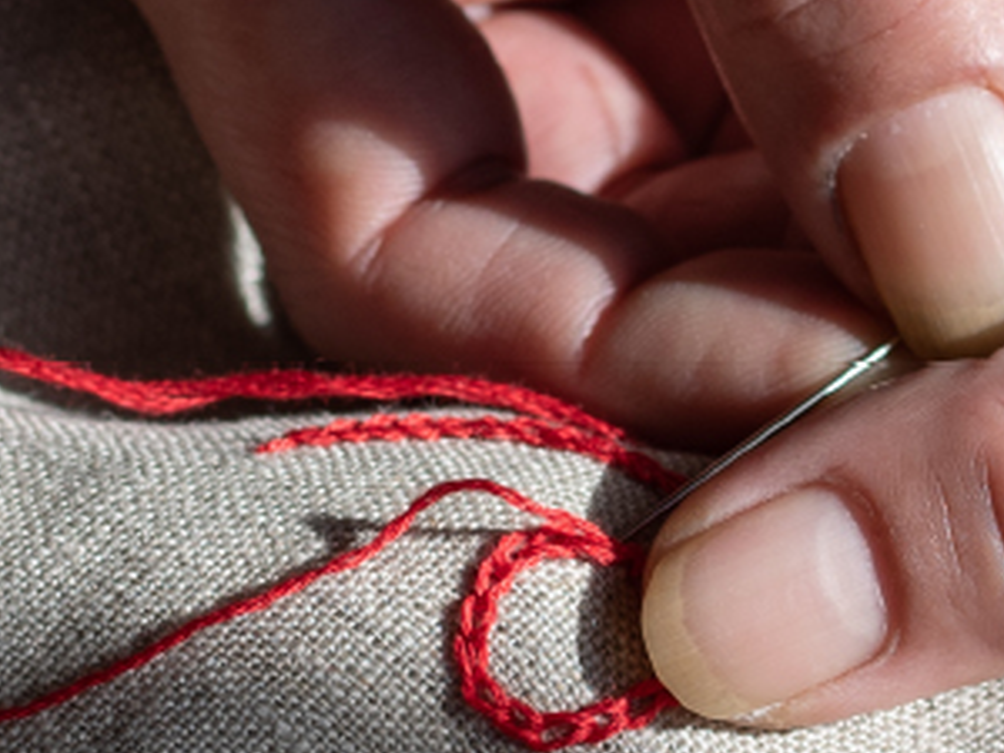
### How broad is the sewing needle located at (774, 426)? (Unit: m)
about 0.001 m

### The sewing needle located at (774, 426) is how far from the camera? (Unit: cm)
about 16.3 cm

